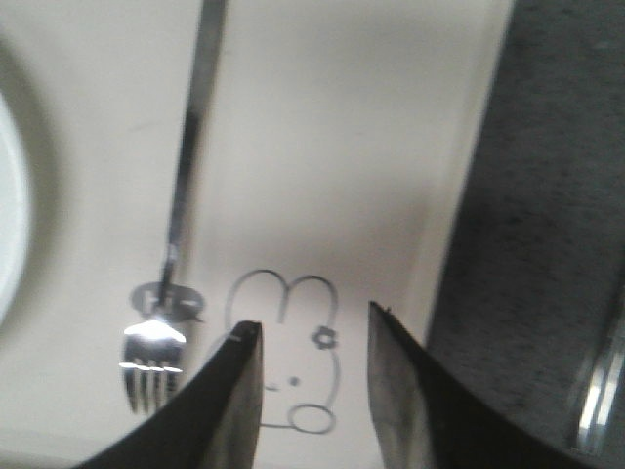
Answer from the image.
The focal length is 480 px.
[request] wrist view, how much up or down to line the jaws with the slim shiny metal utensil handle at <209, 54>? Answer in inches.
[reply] Up: 2.6 inches.
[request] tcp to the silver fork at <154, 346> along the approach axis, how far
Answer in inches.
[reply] 3.2 inches.
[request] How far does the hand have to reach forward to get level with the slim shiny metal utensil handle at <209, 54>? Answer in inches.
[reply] 4.5 inches.
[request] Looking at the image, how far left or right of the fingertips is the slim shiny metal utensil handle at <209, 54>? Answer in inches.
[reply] Left: 1.8 inches.
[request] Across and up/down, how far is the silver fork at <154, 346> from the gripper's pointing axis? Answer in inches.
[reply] Left: 2.8 inches, then down: 2.1 inches.
